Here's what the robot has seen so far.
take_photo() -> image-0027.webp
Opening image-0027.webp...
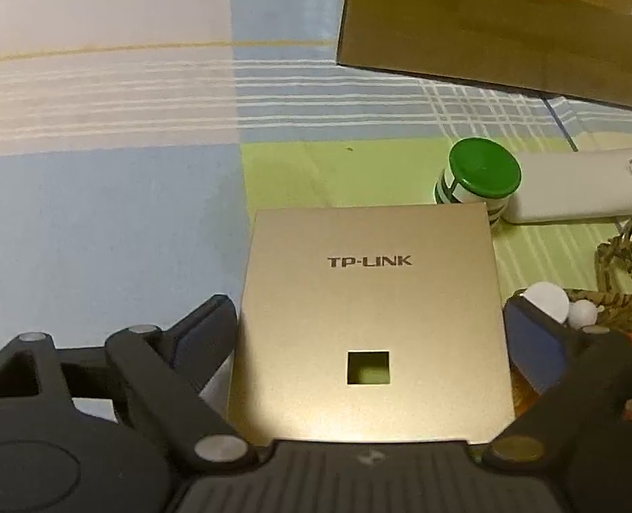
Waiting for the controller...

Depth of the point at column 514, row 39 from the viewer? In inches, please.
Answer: 9.0
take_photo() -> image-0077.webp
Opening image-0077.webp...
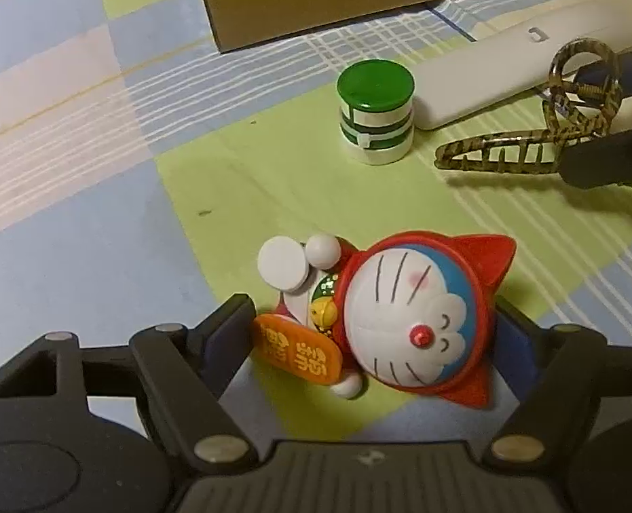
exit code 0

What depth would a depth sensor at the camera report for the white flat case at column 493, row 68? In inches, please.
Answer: 8.3
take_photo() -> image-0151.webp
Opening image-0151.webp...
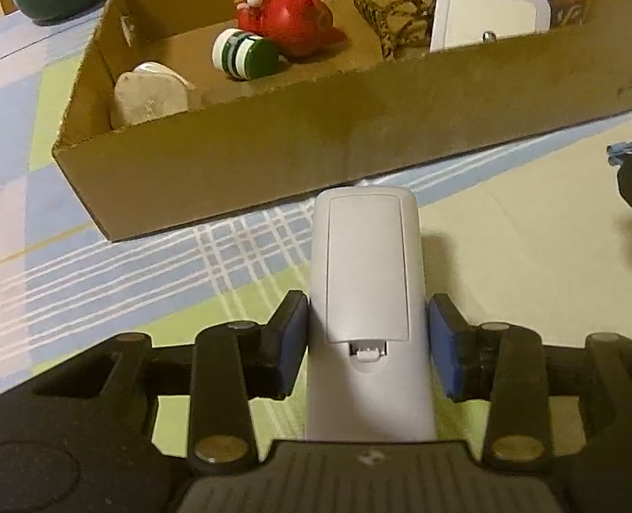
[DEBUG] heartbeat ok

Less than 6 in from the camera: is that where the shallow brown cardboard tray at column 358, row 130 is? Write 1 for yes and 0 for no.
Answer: 0
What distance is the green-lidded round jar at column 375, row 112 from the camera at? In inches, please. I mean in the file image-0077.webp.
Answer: 7.2
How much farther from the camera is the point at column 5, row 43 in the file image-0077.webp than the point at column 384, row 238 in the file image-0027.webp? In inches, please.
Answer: 5.1
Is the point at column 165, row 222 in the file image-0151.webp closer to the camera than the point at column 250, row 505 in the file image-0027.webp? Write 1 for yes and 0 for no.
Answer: 0
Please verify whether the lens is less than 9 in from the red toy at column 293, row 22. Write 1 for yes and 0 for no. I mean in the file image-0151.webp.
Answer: 0
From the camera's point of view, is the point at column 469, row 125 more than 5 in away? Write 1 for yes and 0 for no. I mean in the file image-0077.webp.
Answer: 1
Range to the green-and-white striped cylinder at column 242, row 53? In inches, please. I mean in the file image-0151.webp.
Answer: 11.3
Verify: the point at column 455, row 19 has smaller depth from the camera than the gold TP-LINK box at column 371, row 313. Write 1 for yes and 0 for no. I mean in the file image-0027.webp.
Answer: 0
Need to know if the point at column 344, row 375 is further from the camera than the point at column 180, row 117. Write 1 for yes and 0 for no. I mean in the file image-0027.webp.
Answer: 0
